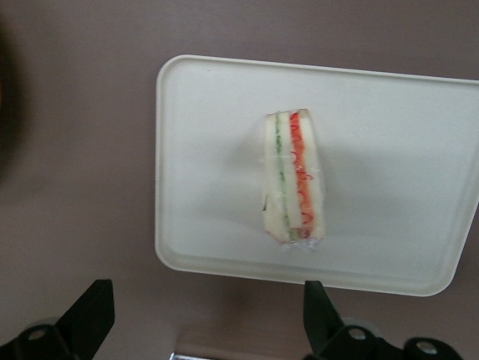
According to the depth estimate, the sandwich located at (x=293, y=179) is three hundred ten millimetres from the camera.
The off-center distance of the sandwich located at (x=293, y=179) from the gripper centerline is sixty-eight millimetres right.
